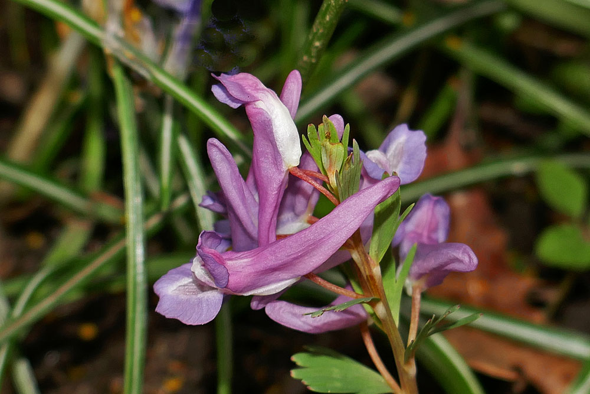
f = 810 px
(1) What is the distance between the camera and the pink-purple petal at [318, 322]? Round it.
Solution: around 7 cm
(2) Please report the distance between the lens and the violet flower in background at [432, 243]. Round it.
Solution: around 8 cm
